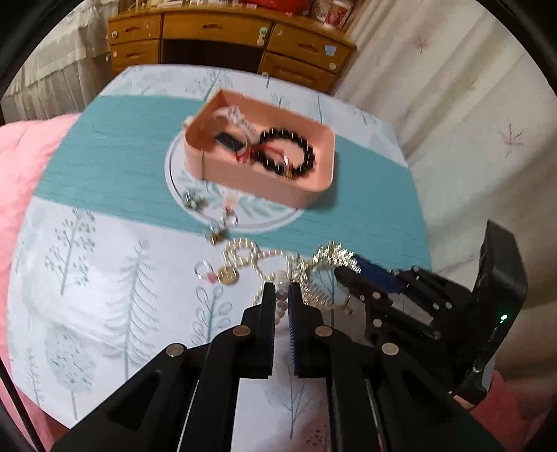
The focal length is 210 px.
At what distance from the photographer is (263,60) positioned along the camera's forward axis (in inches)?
27.42

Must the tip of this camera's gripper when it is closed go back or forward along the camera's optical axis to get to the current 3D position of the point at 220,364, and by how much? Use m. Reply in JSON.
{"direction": "back", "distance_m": 0.074}

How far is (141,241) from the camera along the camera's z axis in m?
0.193

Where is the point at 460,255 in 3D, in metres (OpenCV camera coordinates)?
(0.312, 0.034, 0.267)

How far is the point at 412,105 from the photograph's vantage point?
39.9 cm

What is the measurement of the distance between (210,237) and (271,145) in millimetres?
158

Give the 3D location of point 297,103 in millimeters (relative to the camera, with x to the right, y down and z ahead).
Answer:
(38, -250, 349)

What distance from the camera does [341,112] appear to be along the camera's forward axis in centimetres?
38.3

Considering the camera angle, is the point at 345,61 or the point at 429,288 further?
the point at 345,61

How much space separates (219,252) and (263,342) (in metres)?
0.152

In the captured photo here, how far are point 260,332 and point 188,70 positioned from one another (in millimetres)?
476

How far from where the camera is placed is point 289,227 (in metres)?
0.248

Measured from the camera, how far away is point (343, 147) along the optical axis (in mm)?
333

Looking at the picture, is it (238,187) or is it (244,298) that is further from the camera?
(238,187)

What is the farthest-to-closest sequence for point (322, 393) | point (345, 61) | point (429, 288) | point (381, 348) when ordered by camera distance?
point (345, 61)
point (322, 393)
point (429, 288)
point (381, 348)

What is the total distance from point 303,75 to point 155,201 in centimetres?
89.9

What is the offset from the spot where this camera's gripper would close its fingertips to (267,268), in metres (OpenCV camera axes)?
(-0.010, 0.000, 0.092)

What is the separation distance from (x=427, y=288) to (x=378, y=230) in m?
0.144

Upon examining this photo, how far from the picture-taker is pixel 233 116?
214mm

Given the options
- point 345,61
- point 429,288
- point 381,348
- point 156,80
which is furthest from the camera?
point 345,61

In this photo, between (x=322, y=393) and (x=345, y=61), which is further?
(x=345, y=61)

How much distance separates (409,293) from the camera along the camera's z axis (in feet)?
0.542

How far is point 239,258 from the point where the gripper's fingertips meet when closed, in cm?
9.6

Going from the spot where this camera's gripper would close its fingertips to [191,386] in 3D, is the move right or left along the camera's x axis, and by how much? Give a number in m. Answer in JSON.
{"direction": "left", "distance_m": 0.029}

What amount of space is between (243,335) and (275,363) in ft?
0.479

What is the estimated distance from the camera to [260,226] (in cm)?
23.8

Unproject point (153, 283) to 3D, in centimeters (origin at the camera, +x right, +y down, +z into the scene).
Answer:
(-12.3, 4.7, 18.3)
